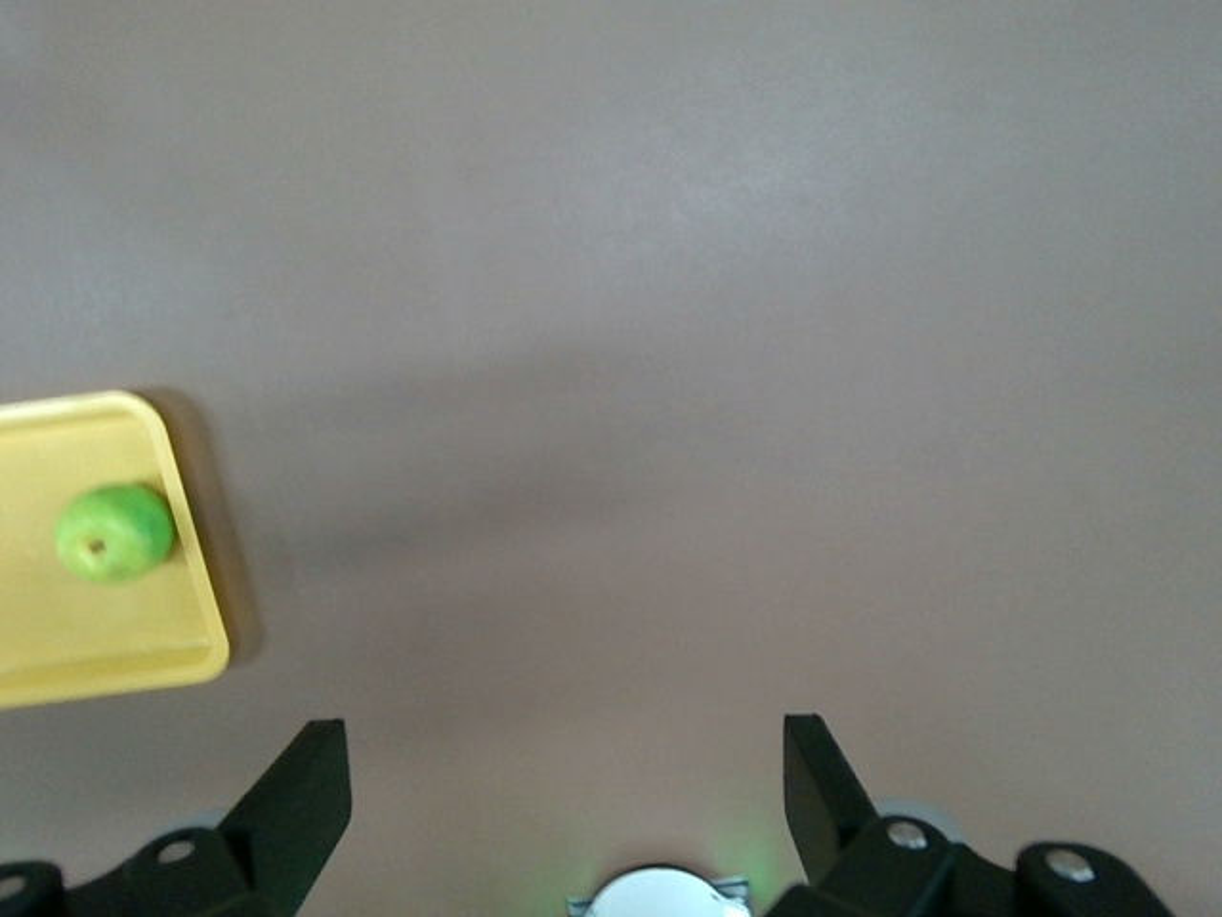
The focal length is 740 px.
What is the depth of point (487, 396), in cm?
61.9
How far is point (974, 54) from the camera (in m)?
0.550
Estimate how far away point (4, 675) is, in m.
0.677
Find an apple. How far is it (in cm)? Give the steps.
Position in the image: (117, 530)
Edges: (115, 486), (115, 581)
Size in pixels = 581 - 486 = 95 px
Real size ~ 7.8 cm
Depth = focal length * real size / size in pixels = 740 * 7.8 / 95 = 60.8 cm
